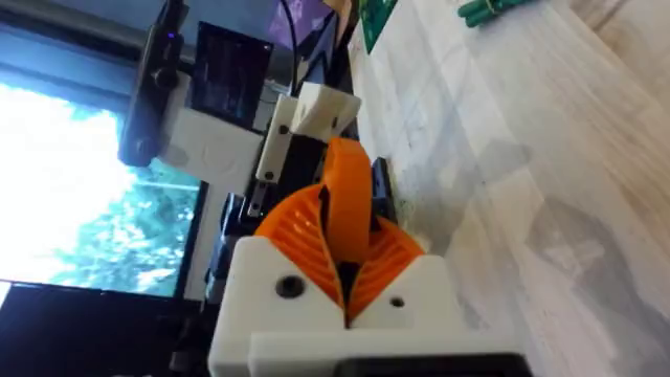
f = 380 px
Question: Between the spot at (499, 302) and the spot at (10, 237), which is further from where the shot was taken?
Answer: The spot at (10, 237).

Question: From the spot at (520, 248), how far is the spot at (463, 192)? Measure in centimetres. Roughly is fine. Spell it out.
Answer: Nine centimetres.

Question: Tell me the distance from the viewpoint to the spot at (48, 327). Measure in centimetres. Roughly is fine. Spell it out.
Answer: One hundred fifty-one centimetres.

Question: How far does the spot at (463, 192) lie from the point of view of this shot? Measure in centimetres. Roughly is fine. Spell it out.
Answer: Thirty-seven centimetres.

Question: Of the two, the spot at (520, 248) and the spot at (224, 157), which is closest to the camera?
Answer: The spot at (520, 248).

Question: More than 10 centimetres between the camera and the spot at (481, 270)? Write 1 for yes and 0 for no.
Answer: 1

